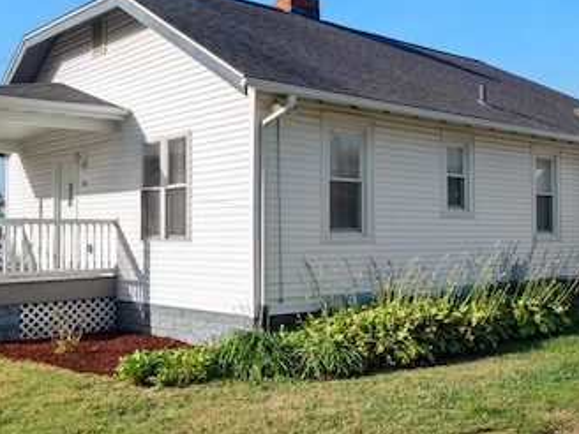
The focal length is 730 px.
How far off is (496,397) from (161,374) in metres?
3.30

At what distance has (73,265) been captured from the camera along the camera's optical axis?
37.9 feet

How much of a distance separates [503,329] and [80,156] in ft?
24.8

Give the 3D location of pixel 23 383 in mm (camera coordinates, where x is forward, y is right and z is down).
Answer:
(7657, -2705, 1700)

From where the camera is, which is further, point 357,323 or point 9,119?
point 9,119

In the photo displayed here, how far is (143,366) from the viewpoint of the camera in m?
7.64

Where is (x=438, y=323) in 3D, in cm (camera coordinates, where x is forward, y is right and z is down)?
(900, 186, 133)

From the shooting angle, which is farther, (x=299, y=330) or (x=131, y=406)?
(x=299, y=330)

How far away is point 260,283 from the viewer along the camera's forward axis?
900cm

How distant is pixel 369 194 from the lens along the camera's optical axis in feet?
33.9

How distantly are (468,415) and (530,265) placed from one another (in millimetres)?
7547

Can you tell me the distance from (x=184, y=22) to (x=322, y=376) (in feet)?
17.7

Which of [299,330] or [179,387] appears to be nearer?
[179,387]

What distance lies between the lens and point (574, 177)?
14.1 m

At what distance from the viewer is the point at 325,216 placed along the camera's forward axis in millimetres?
9837

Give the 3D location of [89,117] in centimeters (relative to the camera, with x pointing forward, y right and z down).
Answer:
(1129, -306, -154)

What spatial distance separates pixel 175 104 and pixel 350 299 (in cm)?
370

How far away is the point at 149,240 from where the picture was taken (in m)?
10.9

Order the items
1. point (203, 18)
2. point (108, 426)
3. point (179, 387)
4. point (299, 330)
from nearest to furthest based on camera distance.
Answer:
point (108, 426)
point (179, 387)
point (299, 330)
point (203, 18)

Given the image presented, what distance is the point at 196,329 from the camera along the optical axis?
997 cm

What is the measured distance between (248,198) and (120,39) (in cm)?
421

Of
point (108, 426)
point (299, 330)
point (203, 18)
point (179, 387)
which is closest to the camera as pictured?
point (108, 426)

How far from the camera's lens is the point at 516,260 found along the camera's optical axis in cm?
1269
